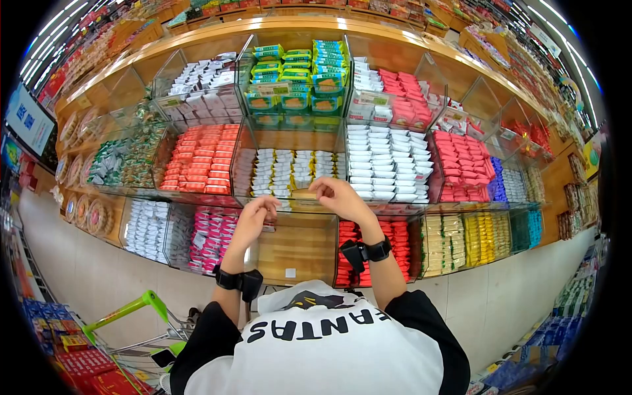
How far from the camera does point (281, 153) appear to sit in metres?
0.72

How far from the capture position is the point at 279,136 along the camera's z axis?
73.9cm

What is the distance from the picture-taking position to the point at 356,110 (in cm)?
53.3

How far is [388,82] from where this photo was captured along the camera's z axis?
22.71 inches

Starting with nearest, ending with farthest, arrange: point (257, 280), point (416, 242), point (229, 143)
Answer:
point (257, 280), point (229, 143), point (416, 242)

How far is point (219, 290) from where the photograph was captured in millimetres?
334

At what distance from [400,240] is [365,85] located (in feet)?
1.74

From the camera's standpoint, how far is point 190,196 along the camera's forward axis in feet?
1.83

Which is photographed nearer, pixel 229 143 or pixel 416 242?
pixel 229 143

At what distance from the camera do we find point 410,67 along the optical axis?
0.57 meters

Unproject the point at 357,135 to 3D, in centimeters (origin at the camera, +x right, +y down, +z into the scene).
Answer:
(14.8, -15.0, 56.0)

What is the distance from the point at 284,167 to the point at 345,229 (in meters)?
0.30

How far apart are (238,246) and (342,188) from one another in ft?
0.71

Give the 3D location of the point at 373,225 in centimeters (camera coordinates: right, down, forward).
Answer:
(12.3, 6.9, 34.9)

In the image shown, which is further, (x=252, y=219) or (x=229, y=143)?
(x=229, y=143)

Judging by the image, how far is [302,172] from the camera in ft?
2.26

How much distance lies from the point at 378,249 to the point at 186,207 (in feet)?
2.36

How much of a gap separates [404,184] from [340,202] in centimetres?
25.5

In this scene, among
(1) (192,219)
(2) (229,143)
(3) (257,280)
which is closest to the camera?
(3) (257,280)

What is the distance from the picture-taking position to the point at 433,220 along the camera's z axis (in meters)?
0.64

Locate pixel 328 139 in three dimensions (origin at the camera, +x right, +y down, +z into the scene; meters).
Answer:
(0.084, -0.181, 0.736)

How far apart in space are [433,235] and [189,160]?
0.85m

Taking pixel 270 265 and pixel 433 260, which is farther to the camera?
pixel 270 265
